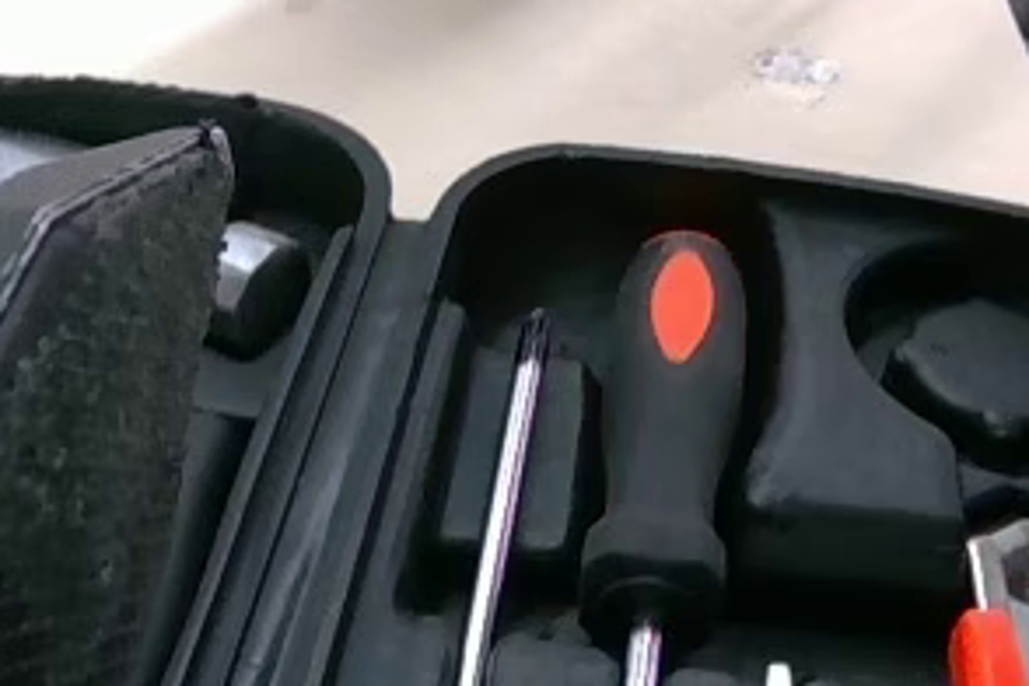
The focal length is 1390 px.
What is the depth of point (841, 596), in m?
0.209
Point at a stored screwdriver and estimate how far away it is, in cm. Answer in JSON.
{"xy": [652, 575], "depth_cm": 19.3}
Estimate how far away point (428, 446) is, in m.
0.210
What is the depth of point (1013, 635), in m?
0.202
